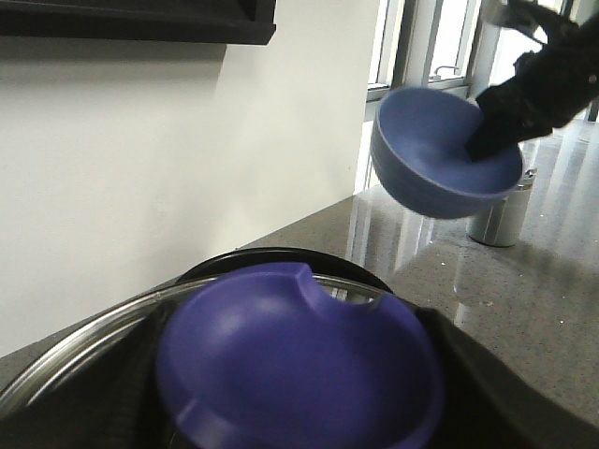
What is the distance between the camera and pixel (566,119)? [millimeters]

~415 mm.

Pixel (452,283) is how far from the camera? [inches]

~25.8 in.

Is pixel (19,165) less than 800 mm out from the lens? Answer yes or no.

Yes.

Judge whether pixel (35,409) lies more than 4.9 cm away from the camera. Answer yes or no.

Yes.

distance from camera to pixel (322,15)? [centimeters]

~68.7 cm.

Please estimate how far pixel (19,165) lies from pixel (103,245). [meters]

~0.125 m.

